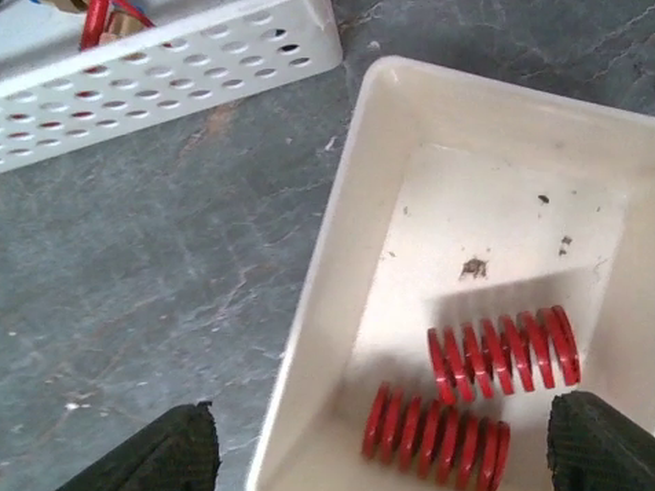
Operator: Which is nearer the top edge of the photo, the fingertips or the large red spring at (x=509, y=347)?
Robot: The large red spring at (x=509, y=347) is nearer the top of the photo than the fingertips.
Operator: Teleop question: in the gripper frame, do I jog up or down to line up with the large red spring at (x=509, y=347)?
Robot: For pointing at the large red spring at (x=509, y=347), the required vertical shift in the gripper frame is down.
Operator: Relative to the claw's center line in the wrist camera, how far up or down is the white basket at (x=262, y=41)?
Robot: Move 5.1 centimetres up.
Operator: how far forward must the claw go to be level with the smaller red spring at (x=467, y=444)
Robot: 6.8 centimetres forward.
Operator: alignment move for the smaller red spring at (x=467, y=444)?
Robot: 3.5 centimetres to the right and 7.8 centimetres down to line up with the smaller red spring at (x=467, y=444).
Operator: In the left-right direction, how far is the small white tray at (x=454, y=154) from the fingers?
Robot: Estimate: 3.4 centimetres to the right.
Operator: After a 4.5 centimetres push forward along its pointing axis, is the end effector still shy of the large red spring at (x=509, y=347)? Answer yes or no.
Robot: yes
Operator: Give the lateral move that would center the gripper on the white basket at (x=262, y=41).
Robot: It's 3.9 centimetres to the left.
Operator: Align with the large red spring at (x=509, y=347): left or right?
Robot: That's right.
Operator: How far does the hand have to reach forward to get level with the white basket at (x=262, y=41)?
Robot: 12.6 centimetres more.
